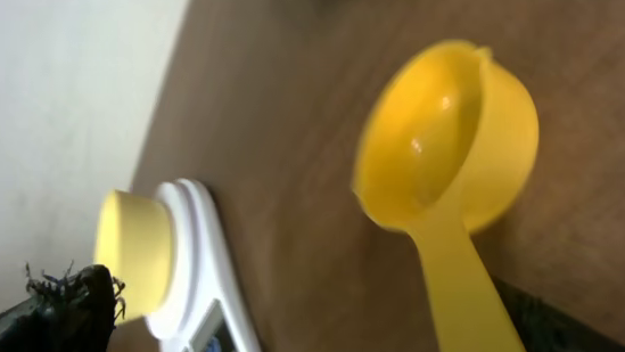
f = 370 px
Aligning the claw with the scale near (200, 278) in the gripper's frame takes 2.9 inches left and 5.6 inches down.
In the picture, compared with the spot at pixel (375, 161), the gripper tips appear lower.
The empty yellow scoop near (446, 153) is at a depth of 5.8 inches.
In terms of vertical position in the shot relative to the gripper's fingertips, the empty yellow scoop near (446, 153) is further up.
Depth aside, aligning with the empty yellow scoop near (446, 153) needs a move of 2.4 inches right and 0.4 inches up.
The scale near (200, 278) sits 8.7 inches from the gripper's fingertips.
